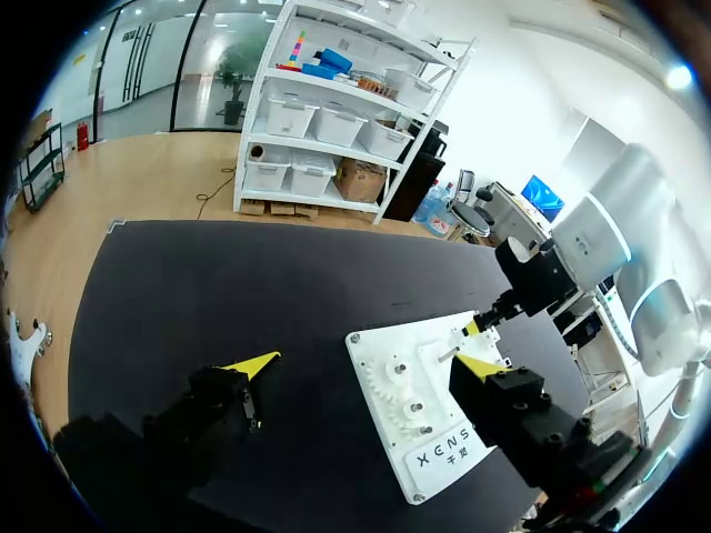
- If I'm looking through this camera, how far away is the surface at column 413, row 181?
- It's roughly 1705mm from the lens.
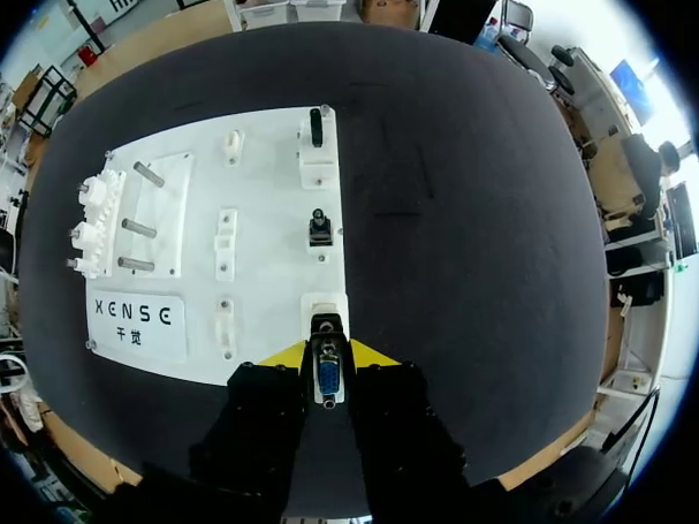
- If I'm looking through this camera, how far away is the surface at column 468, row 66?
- It's roughly 251mm from the lens.
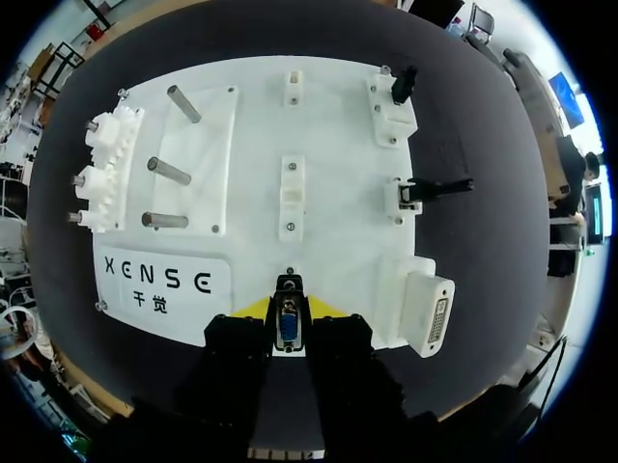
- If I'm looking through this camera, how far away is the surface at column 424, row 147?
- It's roughly 150mm from the lens.
